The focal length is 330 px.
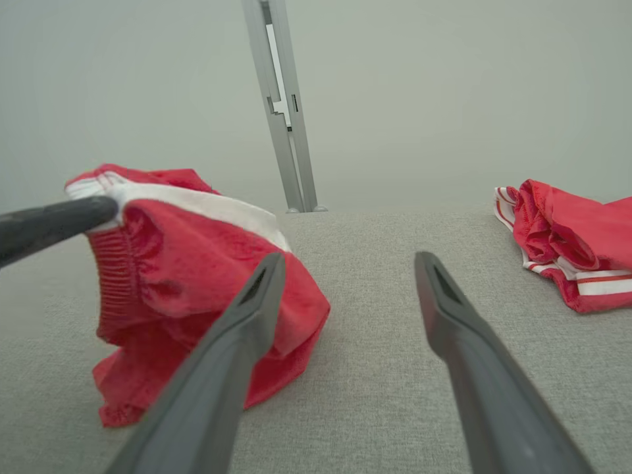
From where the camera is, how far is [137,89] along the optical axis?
749mm

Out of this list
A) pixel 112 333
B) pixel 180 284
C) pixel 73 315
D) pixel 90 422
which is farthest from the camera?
pixel 73 315

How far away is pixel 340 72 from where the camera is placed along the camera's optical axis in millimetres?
660

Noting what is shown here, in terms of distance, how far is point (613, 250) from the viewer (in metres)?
0.231

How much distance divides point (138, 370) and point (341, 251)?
8.71 inches

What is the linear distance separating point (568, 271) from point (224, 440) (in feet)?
0.994

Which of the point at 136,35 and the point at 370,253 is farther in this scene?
the point at 136,35

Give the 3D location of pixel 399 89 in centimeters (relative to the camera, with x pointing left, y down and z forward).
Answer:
(-17.3, -30.4, 65.5)

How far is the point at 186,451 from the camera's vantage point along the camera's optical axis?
0.056 m

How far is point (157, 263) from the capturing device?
0.151 meters

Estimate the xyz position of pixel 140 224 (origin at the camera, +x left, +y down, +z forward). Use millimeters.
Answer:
(76, -5, 145)

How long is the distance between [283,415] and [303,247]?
0.657 ft

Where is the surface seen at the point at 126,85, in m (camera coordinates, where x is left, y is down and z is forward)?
(0.427, -0.342, 0.747)

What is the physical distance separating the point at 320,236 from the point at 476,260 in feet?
0.589

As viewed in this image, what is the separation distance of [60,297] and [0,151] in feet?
2.667

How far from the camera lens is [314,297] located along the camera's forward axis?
237mm

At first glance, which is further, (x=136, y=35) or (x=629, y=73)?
(x=136, y=35)

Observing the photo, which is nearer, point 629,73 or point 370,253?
point 370,253

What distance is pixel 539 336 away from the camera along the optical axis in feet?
0.747

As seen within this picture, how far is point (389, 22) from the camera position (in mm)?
601

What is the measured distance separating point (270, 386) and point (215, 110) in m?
0.677

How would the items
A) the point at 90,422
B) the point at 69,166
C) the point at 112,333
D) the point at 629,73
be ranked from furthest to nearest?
the point at 69,166 > the point at 629,73 > the point at 90,422 > the point at 112,333

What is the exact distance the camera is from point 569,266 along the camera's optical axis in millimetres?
258
